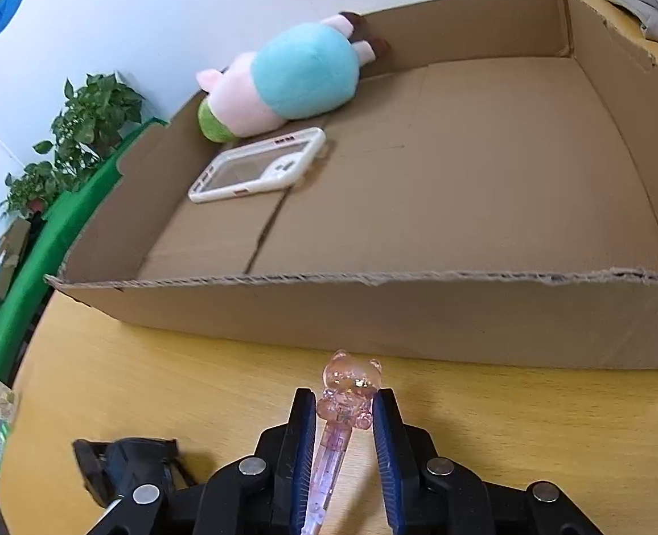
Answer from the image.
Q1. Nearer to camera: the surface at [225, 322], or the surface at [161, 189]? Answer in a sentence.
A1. The surface at [225, 322] sits closer.

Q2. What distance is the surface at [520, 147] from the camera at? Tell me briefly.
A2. 0.202m.

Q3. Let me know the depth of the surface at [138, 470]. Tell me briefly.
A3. Roughly 0.144m.

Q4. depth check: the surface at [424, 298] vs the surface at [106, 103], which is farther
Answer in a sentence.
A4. The surface at [106, 103] is further away.

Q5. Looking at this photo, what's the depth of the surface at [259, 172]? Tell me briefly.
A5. Close to 0.317m.

